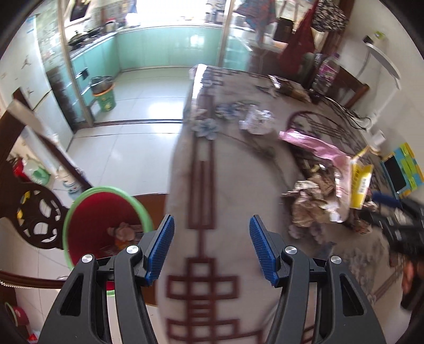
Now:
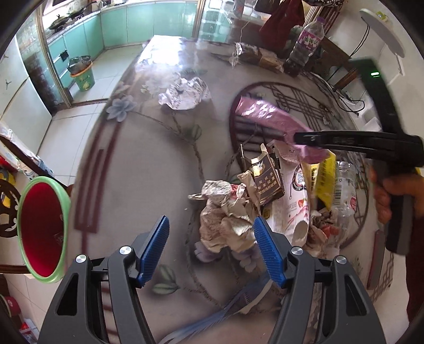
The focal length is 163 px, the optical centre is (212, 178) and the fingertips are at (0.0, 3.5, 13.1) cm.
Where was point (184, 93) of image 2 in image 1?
[262, 122]
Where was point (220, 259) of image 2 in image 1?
[304, 236]
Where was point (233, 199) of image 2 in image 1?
[318, 190]
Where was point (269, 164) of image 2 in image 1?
[323, 174]
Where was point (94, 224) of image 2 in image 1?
[211, 223]
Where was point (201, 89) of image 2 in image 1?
[272, 119]
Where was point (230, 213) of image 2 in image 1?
[318, 198]
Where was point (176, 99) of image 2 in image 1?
[255, 126]
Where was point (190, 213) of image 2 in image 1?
[282, 206]
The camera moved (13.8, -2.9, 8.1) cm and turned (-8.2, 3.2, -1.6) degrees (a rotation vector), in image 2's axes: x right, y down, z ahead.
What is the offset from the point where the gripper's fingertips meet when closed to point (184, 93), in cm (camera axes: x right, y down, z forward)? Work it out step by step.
Same point in image 1: (262, 122)
Lens distortion: too large to triangulate
Depth by eye ≈ 22.3 cm
Right of the camera ≈ -4.3 cm
Down from the camera ≈ -12.9 cm
Offset = (right, down, depth) − fingertips = (-4.3, -12.9, 22.3) − (0.0, 3.5, 13.1) = (-4.3, -16.4, 9.2) cm
Between the fingers? no
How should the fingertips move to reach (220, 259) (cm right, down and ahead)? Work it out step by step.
Same point in image 1: (304, 236)
Lens distortion: too large to triangulate
Depth by eye ≈ 18.4 cm
Right of the camera ≈ 1.0 cm
Down from the camera ≈ 10.2 cm
Offset = (right, down, depth) − fingertips = (1.0, 10.2, 18.4) − (0.0, 3.5, 13.1) = (1.0, 6.7, 5.3) cm
Between the fingers? no
